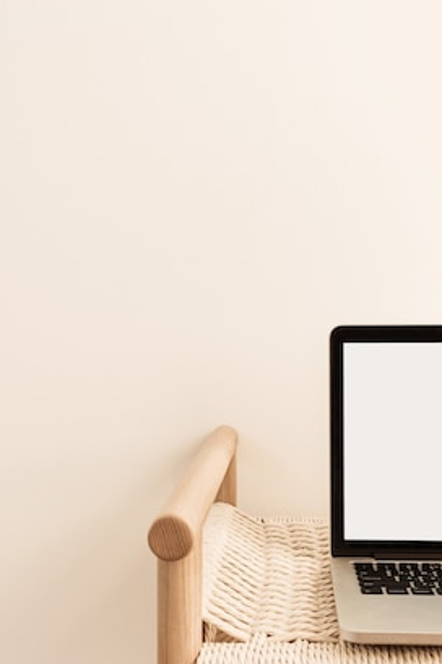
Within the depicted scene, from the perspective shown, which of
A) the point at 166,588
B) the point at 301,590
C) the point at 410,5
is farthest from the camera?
the point at 410,5

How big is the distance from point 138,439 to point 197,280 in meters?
0.22

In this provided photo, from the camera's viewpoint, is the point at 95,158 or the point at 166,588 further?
the point at 95,158

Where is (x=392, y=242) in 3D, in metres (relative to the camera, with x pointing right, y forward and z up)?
(0.22, 1.15, 0.12)

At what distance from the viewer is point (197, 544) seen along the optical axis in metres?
0.71

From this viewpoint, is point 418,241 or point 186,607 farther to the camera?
point 418,241

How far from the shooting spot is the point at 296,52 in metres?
1.15

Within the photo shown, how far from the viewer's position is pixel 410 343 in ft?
3.01

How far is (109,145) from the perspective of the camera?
117 cm

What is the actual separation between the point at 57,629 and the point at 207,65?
2.53ft

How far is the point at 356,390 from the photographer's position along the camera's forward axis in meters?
0.92

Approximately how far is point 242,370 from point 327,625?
44 centimetres

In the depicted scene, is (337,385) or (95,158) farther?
(95,158)

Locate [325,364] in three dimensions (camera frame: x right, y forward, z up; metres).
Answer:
(0.14, 1.16, -0.04)

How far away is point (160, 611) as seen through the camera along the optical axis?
0.72 m

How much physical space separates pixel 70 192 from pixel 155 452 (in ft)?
1.18

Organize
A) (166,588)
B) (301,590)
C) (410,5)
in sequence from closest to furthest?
1. (166,588)
2. (301,590)
3. (410,5)

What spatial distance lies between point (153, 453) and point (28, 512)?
19 cm

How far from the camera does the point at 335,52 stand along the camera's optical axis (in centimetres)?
114

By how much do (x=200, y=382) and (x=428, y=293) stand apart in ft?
1.05

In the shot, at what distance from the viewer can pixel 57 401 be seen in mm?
1189

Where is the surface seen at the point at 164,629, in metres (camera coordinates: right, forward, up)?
(-0.04, 0.72, -0.24)

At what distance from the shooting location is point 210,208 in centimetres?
116
